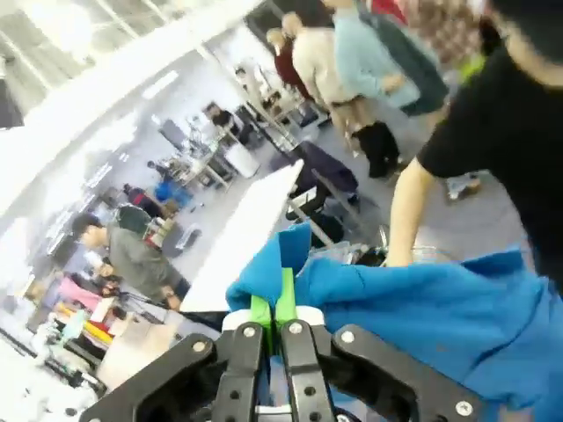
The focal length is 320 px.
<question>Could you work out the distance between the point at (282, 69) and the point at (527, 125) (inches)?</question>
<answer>It comes to 123.2in.</answer>
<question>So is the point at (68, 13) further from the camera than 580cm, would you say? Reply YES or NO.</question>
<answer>NO</answer>
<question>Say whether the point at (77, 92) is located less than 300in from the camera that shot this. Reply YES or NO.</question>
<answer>YES</answer>
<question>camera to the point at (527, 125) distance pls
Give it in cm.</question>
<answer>41.9cm or so.</answer>
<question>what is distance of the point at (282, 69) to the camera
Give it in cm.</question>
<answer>316.3cm, roughly.</answer>
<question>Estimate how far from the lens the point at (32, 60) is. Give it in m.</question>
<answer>Its depth is about 3.058m.</answer>
